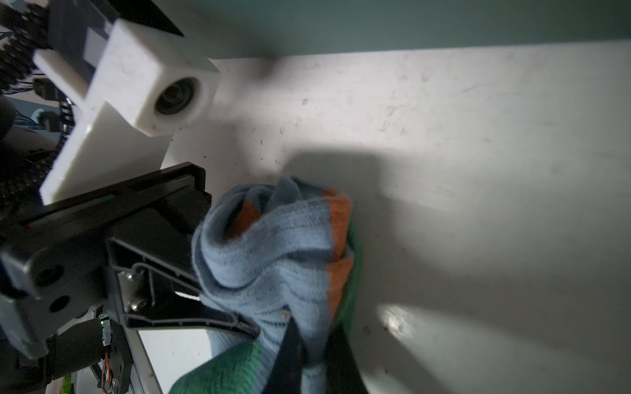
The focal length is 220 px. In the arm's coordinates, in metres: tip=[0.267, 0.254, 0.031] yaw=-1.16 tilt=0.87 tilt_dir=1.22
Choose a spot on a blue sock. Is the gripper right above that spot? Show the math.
Blue sock: at (273, 266)
Spot straight below the gripper: (311, 319)
Error right in the picture ≈ 0.000 m
Error up in the picture ≈ 0.025 m
Picture right, in the arm's axes = (cos(yaw), sin(yaw)) = (cos(-1.16), sin(-1.16)) = (0.399, -0.917)
Picture up, in the arm's axes = (-sin(yaw), cos(yaw)) = (0.917, 0.399)
Move = error right × picture right + error up × picture up = 0.000 × (0.399, -0.917) + 0.025 × (0.917, 0.399) = (0.023, 0.010) m
Target = tip + move = (0.267, 0.254) + (0.023, 0.010) = (0.290, 0.264) m
Distance to move = √(0.023² + 0.010²) = 0.025 m
Lined up (within 0.02 m)? 0.025 ≥ 0.02, so no
